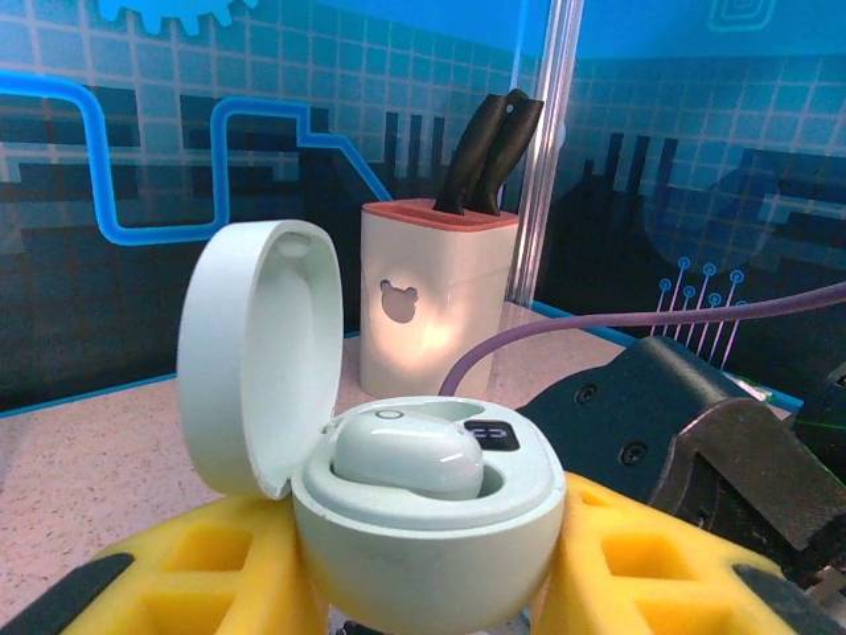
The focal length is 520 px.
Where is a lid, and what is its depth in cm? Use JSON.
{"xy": [269, 389], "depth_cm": 7.9}
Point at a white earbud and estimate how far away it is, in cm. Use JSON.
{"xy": [427, 455], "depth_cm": 6.5}
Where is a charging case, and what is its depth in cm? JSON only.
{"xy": [410, 562], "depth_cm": 5.7}
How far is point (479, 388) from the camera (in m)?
0.57
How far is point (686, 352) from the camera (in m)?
0.12
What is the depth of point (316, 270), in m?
0.10
